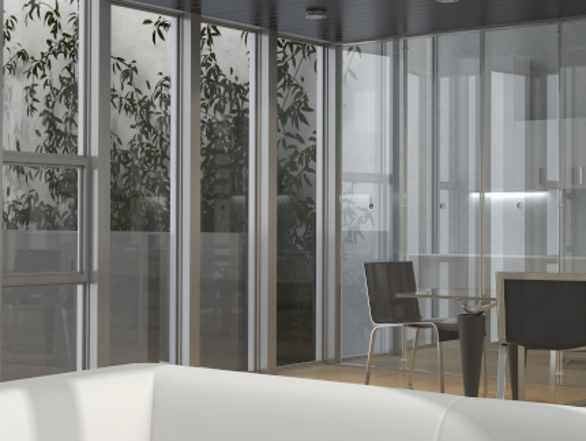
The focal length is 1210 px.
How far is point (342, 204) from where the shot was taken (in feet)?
33.4

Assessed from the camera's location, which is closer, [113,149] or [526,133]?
[113,149]

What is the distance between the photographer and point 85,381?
3.73 m

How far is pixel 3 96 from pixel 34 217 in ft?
2.61

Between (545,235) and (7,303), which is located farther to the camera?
(545,235)

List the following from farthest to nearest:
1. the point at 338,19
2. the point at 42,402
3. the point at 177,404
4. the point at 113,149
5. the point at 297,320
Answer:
the point at 297,320 > the point at 338,19 > the point at 113,149 > the point at 177,404 > the point at 42,402

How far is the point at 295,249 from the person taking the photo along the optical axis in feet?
32.5

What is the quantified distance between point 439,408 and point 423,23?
20.5 ft

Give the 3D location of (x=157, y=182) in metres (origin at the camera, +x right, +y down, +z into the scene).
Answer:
(-0.97, -0.27, 8.59)

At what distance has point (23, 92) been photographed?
25.0 feet

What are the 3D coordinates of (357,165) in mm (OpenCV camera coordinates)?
(537, -454, 10061)

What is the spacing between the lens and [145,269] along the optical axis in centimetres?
849

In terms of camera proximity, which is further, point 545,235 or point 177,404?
point 545,235

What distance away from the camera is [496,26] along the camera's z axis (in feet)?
30.4

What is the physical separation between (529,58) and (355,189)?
1857 millimetres

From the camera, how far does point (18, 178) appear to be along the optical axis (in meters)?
7.57

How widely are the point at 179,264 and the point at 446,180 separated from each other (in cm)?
227

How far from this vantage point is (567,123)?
8.91 meters

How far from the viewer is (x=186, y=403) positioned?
3.77 m

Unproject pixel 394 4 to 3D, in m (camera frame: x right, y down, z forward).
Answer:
(0.70, -1.49, 8.36)

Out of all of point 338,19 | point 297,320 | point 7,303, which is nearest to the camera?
point 7,303

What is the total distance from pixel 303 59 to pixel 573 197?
253cm

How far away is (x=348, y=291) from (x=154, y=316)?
2124mm
